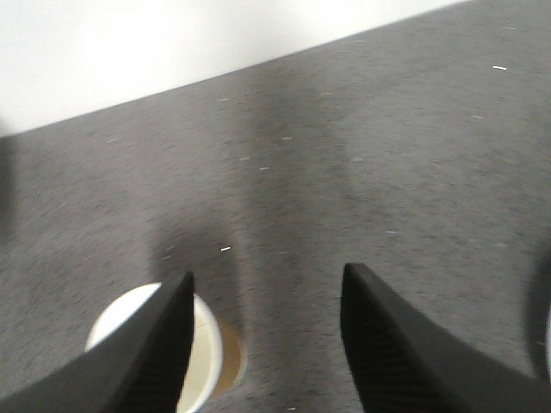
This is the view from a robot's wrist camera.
deeper of the spot at (245,50) and the spot at (27,382): spot at (245,50)
closer to viewer the spot at (480,168) vs the spot at (487,344): spot at (487,344)
line length the spot at (393,224) to the spot at (245,50) (millimetres): 250
spatial distance the spot at (27,382) to the spot at (480,168) (millimetres): 477
the spot at (393,224) distance from viewpoint (millimetres): 400
